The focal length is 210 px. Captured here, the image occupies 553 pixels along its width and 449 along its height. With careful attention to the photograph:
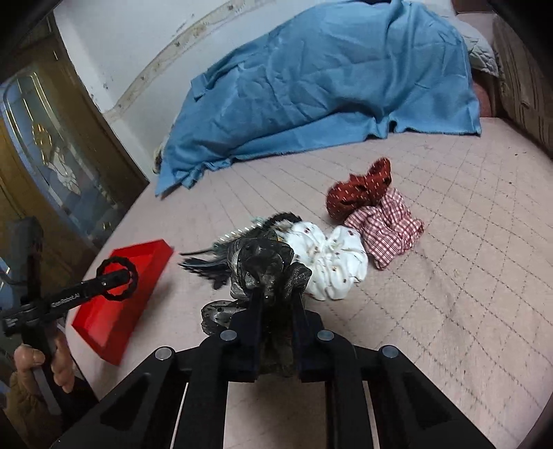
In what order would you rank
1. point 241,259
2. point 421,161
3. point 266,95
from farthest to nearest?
1. point 266,95
2. point 421,161
3. point 241,259

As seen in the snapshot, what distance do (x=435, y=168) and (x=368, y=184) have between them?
0.517 ft

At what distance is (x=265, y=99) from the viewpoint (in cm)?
43.2

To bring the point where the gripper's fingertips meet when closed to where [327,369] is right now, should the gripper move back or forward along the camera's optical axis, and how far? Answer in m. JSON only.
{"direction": "back", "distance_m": 0.067}

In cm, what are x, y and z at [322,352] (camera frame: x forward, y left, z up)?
(7.0, -1.9, -4.3)

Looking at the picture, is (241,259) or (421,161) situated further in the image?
(421,161)

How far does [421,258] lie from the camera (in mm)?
170

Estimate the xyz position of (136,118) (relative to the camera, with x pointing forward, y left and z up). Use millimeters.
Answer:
(938, 832, 725)

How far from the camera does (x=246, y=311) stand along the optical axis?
0.309ft

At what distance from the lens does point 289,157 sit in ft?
1.45

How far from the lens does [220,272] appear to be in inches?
10.04

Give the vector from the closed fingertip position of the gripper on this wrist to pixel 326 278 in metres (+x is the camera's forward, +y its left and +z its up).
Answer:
(0.053, -0.046, 0.000)

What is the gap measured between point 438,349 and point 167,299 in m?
0.33

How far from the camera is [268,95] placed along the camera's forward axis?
0.42 meters

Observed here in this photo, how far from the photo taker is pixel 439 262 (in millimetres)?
157

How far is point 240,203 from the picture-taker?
15.03 inches

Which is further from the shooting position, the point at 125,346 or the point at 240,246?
the point at 125,346

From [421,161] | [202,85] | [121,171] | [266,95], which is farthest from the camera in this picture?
[121,171]

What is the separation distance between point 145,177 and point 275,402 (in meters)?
1.44

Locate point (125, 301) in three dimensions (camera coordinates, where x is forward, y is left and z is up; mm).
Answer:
(258, 225, -97)

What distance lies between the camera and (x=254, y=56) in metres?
0.52

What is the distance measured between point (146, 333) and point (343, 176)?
383mm

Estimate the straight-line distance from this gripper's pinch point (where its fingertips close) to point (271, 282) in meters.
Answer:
0.03

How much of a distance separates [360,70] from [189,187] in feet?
1.77

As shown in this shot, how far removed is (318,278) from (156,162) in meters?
0.85

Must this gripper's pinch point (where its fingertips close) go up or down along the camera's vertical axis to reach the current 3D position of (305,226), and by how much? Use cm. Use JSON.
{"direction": "up", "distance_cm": 4.9}
